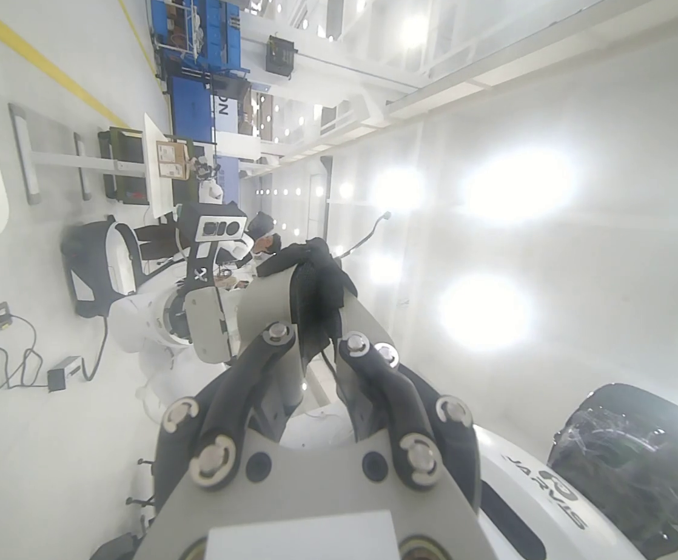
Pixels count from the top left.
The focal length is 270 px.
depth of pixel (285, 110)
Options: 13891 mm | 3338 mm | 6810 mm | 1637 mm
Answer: 6810 mm
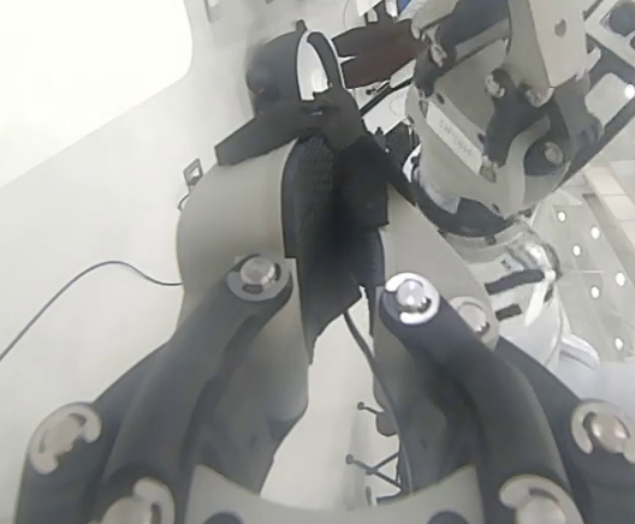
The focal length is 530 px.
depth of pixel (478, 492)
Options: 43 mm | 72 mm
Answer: 72 mm
